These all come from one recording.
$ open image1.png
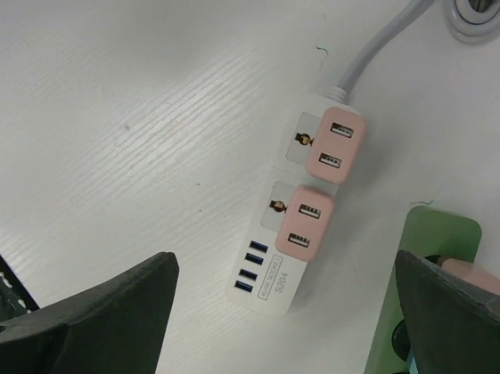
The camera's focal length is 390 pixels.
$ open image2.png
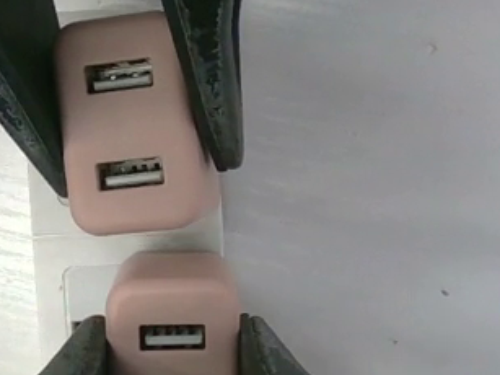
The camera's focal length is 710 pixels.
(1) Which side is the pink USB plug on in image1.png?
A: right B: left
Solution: A
